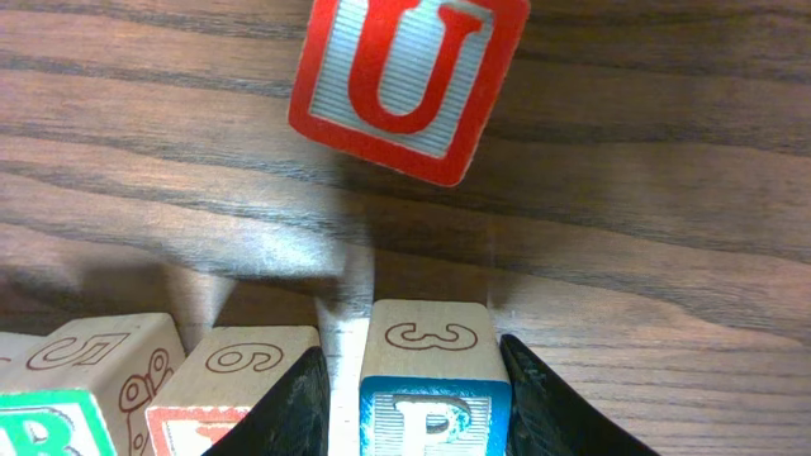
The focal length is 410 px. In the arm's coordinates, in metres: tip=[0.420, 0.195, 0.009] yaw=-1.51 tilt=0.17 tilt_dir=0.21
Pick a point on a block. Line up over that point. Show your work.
Block: pixel (435, 380)
Going straight down, the gripper lands at: (400, 376)
Error right in the picture ≈ 0.008 m
Error up in the picture ≈ 0.010 m
Picture right, in the arm's axes = (cos(yaw), sin(yaw)) = (cos(-1.51), sin(-1.51)) = (0.061, -0.998)
Picture up, in the arm's axes = (-sin(yaw), cos(yaw)) = (0.998, 0.061)
Move = error right × picture right + error up × picture up = 0.008 × (0.061, -0.998) + 0.010 × (0.998, 0.061) = (0.010, -0.007) m
Goal = tip + move = (0.420, 0.195) + (0.010, -0.007) = (0.430, 0.188) m
Length of the move = √(0.010² + (-0.007)²) = 0.012 m
Lined up already (within 0.02 m)? 0.012 < 0.02, so yes
